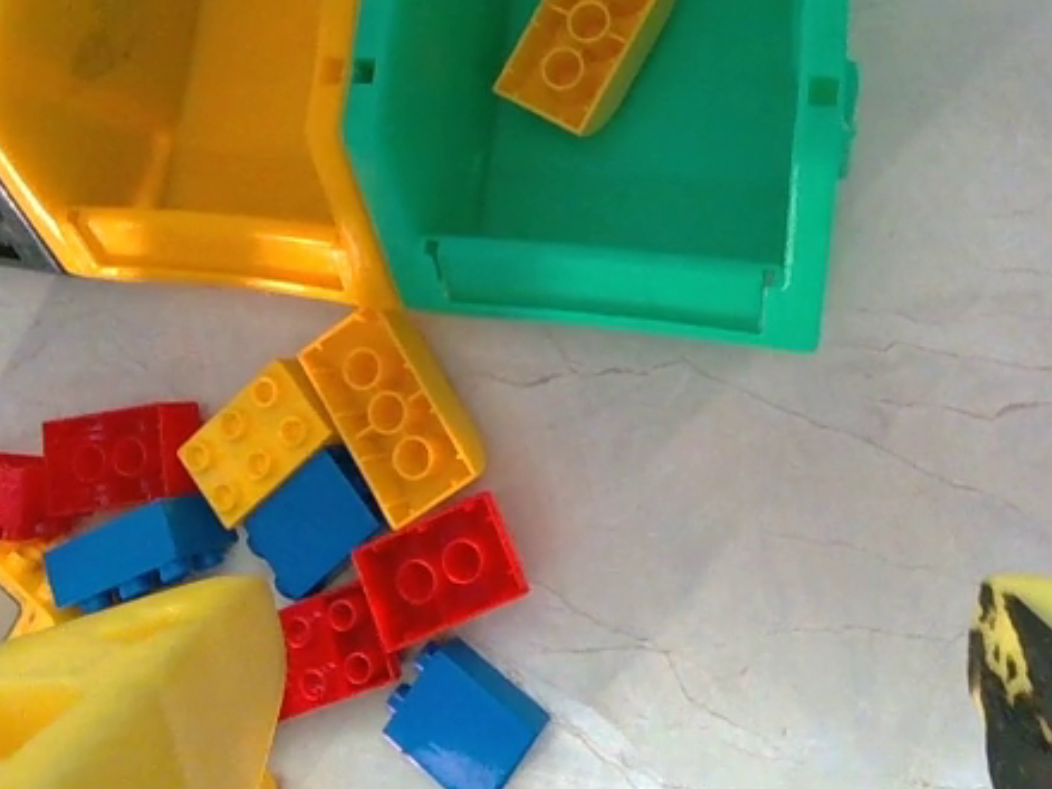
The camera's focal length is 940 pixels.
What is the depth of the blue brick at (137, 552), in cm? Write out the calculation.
Actual span ≈ 5.5 cm
Edges: (50, 587), (216, 521)
Span in pixels = √((216 − 50)² + (587 − 521)²) = 179 px
Depth = focal length × actual span / span in pixels = 940 × 5.5 / 179 = 28.9 cm
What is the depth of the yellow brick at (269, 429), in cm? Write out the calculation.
Actual span ≈ 4.9 cm
Edges: (202, 486), (314, 392)
Span in pixels = √((314 − 202)² + (486 − 392)²) = 146 px
Depth = focal length × actual span / span in pixels = 940 × 4.9 / 146 = 31.5 cm
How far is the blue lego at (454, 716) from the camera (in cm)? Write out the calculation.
Actual span ≈ 3.9 cm
Edges: (413, 682), (515, 768)
Span in pixels = √((515 − 413)² + (768 − 682)²) = 133 px
Depth = focal length × actual span / span in pixels = 940 × 3.9 / 133 = 27.6 cm
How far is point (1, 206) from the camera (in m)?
0.291
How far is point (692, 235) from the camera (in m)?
0.289
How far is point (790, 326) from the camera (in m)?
0.244
